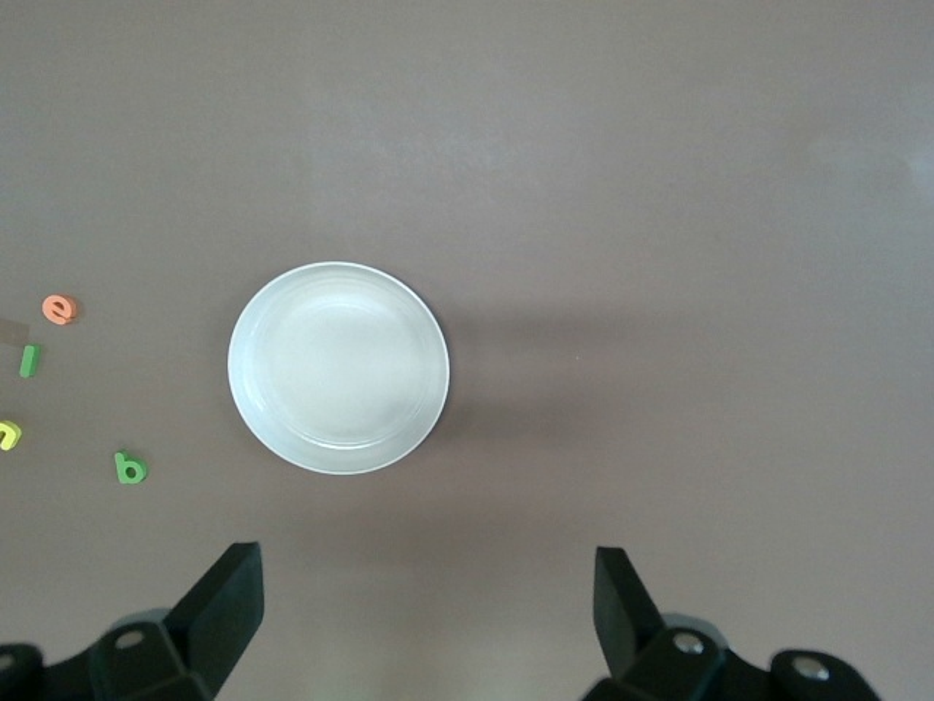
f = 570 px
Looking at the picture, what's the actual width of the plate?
approx. 19.8 cm
